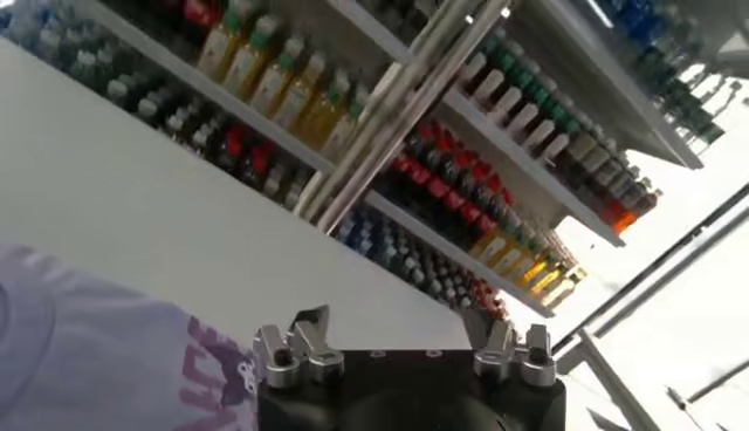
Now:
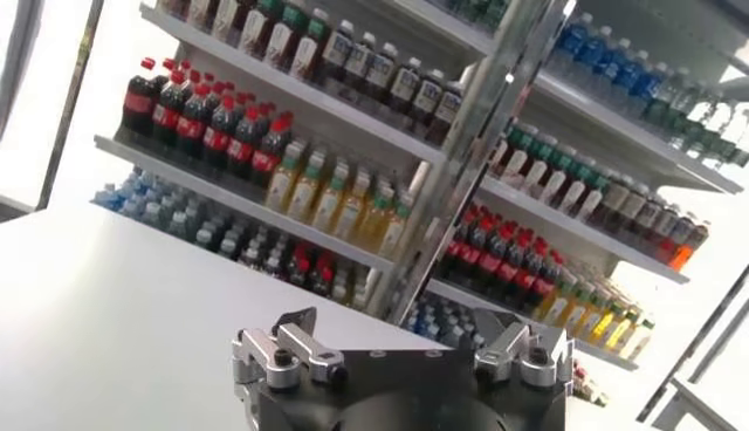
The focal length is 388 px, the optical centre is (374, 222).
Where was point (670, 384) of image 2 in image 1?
[576, 335]
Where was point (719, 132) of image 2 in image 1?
[701, 101]
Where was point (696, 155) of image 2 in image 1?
[672, 120]
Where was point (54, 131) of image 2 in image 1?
out of view
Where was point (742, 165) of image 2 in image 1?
[710, 142]
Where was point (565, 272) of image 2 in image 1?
[512, 213]
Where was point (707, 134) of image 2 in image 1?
[690, 99]
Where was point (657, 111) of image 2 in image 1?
[650, 62]
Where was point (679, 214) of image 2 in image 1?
[636, 178]
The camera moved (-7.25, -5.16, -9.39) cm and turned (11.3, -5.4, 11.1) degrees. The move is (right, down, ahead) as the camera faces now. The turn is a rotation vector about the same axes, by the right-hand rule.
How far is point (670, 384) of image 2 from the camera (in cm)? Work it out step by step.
Same point in image 1: (576, 335)
Lens distortion: small
With the camera's turn undone = (576, 335) rotated by (-11.3, 5.4, -11.1) degrees = (671, 382)
Shift in y = 382 - 384 = -2 px, too small to triangulate
Estimated depth: about 123.9 cm
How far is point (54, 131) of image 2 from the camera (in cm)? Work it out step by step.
Same point in image 1: out of view, so can't triangulate
Estimated depth: about 160.5 cm
